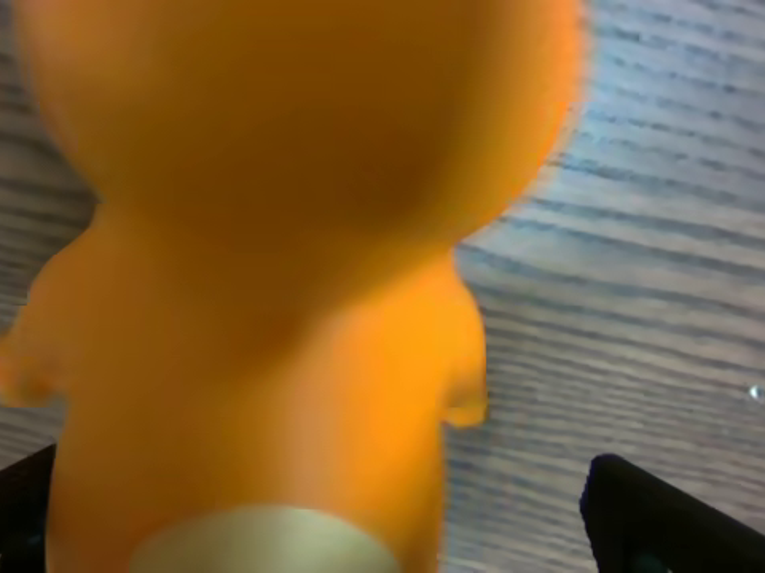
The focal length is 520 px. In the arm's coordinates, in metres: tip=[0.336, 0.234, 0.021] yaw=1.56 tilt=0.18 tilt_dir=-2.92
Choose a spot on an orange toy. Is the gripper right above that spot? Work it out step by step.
Orange toy: pixel (405, 118)
Spot straight below the gripper: (335, 396)
Gap right in the image ≈ 0.012 m
Gap up in the image ≈ 0.062 m
Image right, in the arm's axes = (cos(yaw), sin(yaw)) = (cos(1.56), sin(1.56)) = (0.011, 1.000)
Image up, in the arm's axes = (-sin(yaw), cos(yaw)) = (-1.000, 0.011)
Move = gap right × image right + gap up × image up = 0.012 × (0.011, 1.000) + 0.062 × (-1.000, 0.011) = (-0.062, 0.013) m
Goal = tip + move = (0.336, 0.234) + (-0.062, 0.013) = (0.274, 0.247) m
Length of the move = √((-0.062)² + 0.013²) = 0.063 m
Lined up (within 0.02 m)? 0.063 ≥ 0.02, so no
